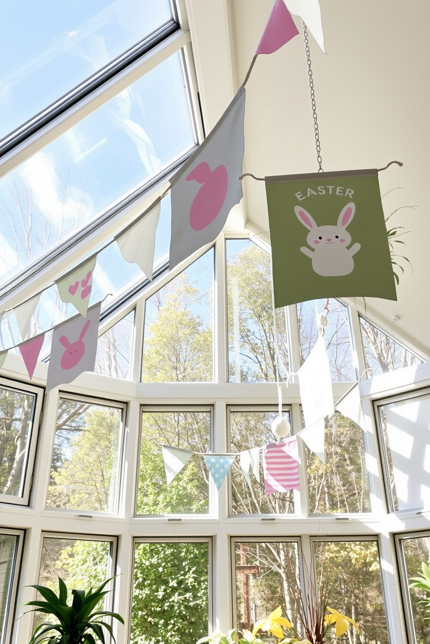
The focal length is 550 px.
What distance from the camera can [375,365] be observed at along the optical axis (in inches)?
219

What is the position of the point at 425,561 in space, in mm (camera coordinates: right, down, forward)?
(1768, 2020, 4598)

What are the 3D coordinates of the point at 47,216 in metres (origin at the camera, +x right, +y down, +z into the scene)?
(-1.23, -0.77, 3.99)

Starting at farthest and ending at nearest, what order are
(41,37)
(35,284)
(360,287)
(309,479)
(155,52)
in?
(309,479) → (35,284) → (155,52) → (41,37) → (360,287)

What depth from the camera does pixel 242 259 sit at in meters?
6.21

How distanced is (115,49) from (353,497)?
4.19 metres

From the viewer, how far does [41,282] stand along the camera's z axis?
4430 mm

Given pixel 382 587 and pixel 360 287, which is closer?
pixel 360 287

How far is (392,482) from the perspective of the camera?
5.01 metres

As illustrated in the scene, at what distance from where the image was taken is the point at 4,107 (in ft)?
10.2

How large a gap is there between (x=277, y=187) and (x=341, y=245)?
10.6 inches

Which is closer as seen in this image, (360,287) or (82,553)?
(360,287)

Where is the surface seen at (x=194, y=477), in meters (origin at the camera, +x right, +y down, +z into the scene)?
(-0.19, 1.47, 5.16)

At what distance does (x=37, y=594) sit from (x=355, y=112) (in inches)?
167

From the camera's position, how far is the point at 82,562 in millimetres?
4656

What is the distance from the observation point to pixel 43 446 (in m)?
4.67

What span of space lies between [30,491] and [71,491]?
1.24ft

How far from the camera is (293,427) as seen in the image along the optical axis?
5367 millimetres

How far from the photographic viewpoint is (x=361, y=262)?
5.18 ft

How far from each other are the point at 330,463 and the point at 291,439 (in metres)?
1.06

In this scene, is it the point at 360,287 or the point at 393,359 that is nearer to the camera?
the point at 360,287

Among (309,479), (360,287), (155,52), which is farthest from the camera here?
(309,479)

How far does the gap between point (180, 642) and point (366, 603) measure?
1611 millimetres
